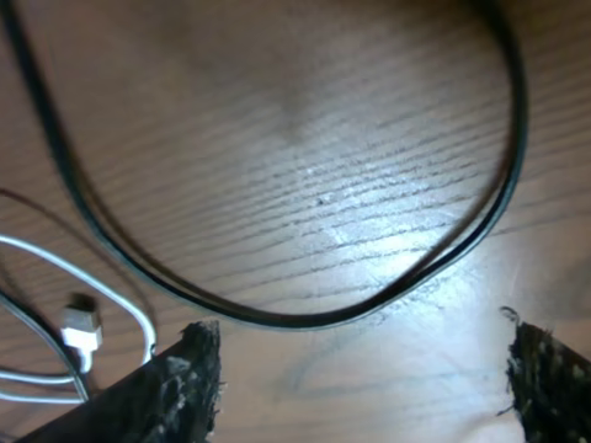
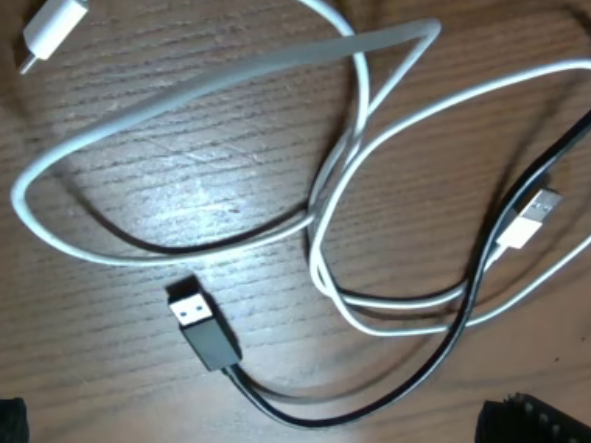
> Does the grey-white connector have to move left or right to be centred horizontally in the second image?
right
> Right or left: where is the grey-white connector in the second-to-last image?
left
